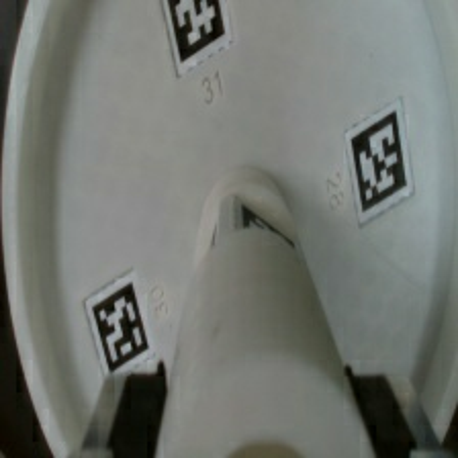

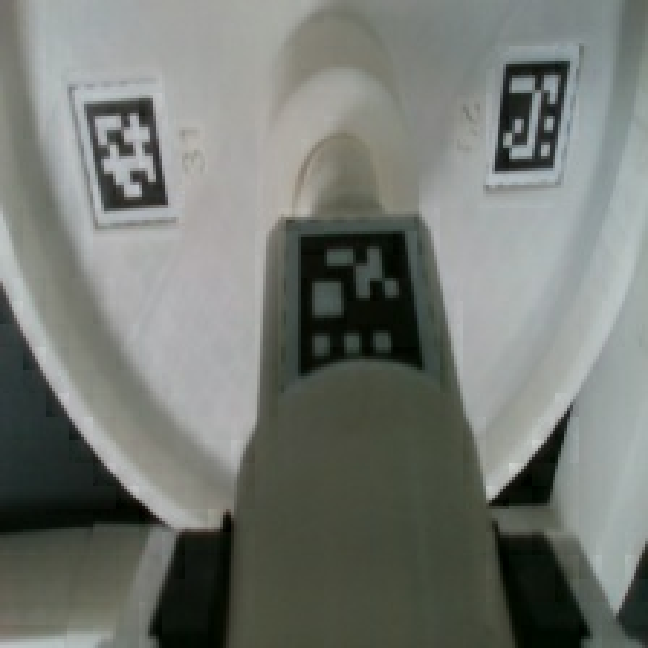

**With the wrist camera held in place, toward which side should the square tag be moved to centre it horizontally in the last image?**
Left

